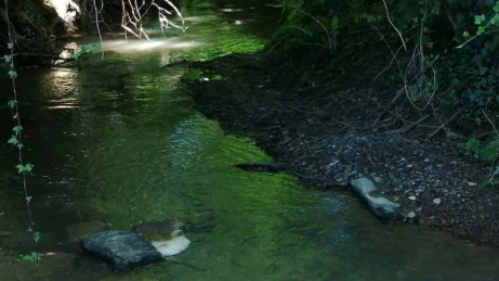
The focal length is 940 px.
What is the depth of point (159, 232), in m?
5.87
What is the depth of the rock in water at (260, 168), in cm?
699.6
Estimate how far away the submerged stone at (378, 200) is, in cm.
618.2
